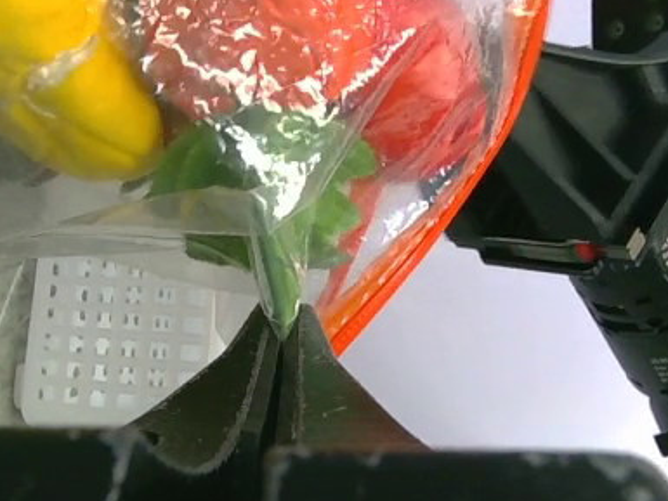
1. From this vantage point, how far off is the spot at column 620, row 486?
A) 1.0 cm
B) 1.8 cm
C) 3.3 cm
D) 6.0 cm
C
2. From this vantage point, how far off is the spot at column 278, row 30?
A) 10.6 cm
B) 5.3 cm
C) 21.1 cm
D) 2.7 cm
A
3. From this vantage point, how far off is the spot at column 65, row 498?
3.2 cm
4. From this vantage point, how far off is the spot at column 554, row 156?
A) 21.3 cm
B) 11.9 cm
A
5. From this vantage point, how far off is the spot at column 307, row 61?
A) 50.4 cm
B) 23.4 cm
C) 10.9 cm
C
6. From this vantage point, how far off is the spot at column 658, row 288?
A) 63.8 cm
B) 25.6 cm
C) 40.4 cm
B
